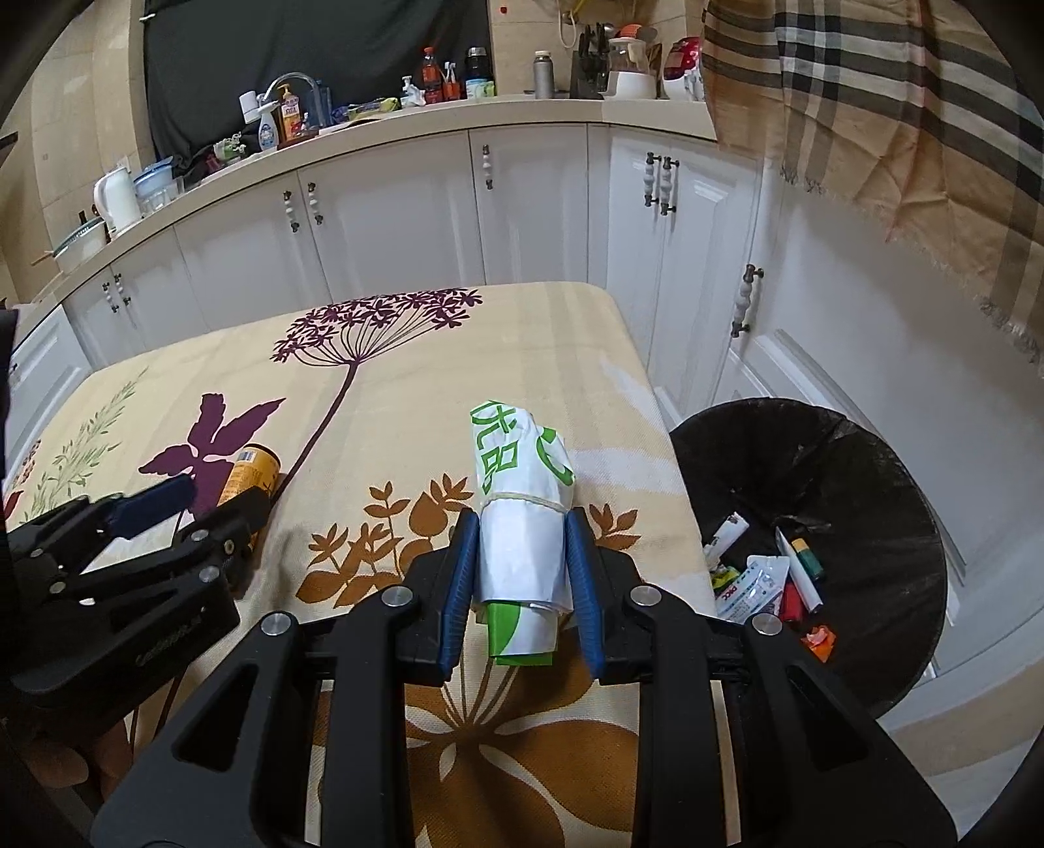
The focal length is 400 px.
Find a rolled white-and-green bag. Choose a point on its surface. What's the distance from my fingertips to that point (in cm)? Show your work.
Where the fingertips would meet: pixel (527, 531), depth ≈ 12.9 cm
Rolled white-and-green bag: pixel (521, 522), depth ≈ 11.1 cm
Forward = object depth − fingertip depth = 11.1 − 12.9 = -1.8 cm
Right of the fingertips ≈ -0.2 cm
Down from the fingertips ≈ -0.8 cm
Distance = √(forward² + right² + down²) = √((-1.8)² + (-0.2)² + (-0.8)²) = 2.0 cm
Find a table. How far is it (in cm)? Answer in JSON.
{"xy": [404, 404], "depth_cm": 21.3}
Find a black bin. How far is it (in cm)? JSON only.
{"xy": [849, 469], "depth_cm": 27.6}
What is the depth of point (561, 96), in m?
1.093
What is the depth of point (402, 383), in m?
0.227
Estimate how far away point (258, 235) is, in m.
0.816
